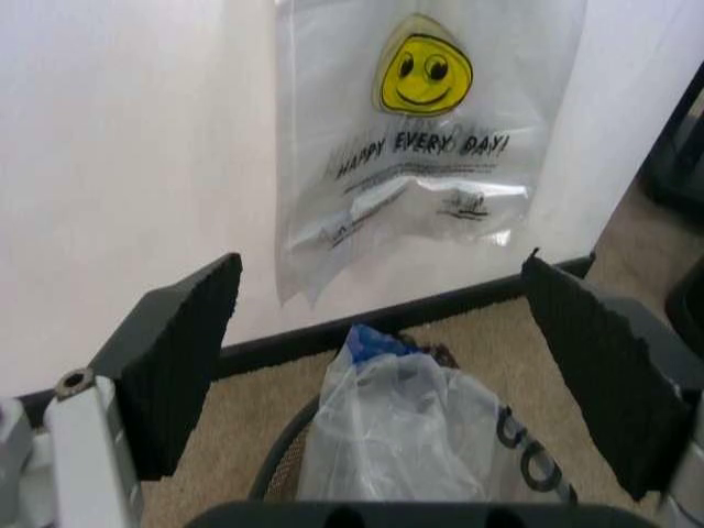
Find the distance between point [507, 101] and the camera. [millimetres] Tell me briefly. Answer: Close to 389 mm.
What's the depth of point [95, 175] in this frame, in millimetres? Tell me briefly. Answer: Approximately 339 mm.
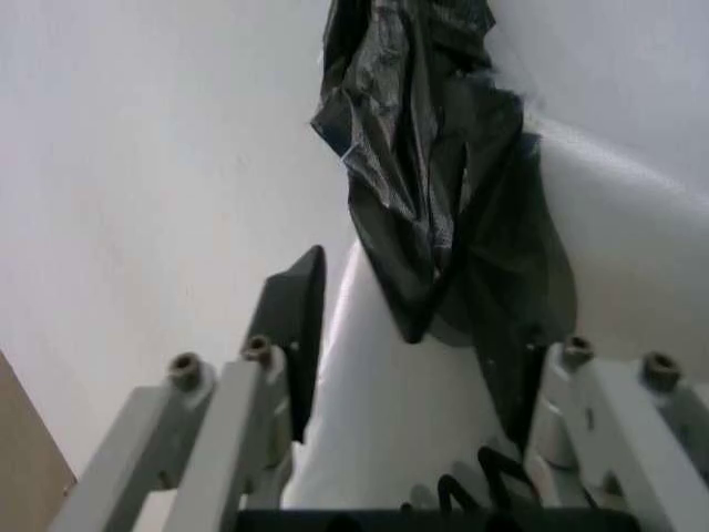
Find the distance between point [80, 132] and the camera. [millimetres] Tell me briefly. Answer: Close to 285 mm.
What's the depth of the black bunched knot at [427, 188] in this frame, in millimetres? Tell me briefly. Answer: Approximately 106 mm.
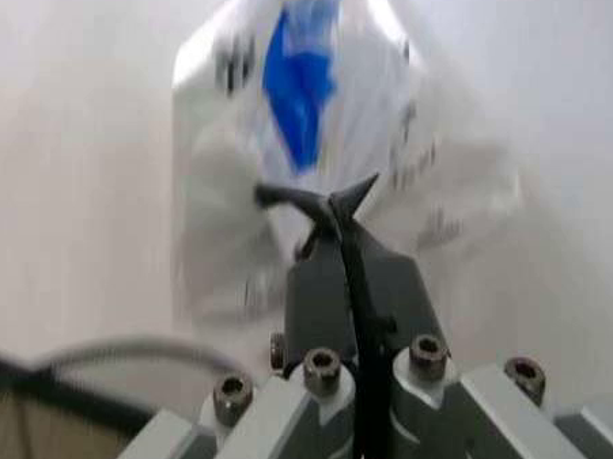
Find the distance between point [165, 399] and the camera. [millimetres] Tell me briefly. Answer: Close to 679 mm.
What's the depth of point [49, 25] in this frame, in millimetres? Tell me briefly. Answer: Approximately 638 mm.
